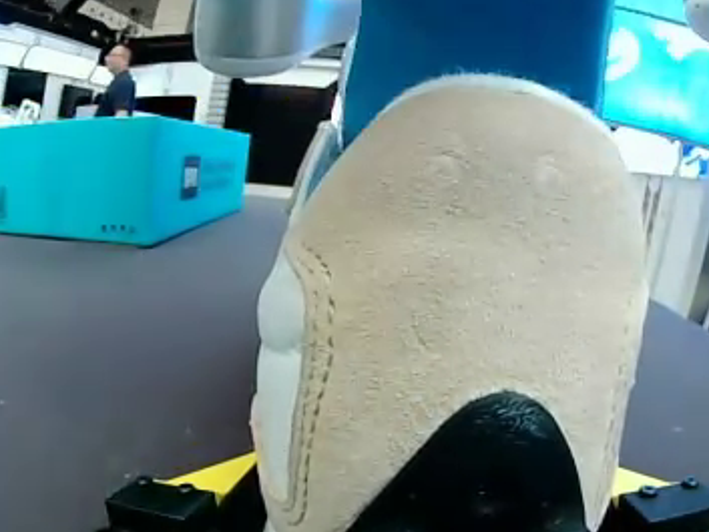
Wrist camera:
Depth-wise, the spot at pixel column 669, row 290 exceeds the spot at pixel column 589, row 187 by 1.613 m.
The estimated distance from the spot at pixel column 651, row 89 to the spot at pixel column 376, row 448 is 1.622 m.
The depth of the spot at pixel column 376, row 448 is 0.061 m.
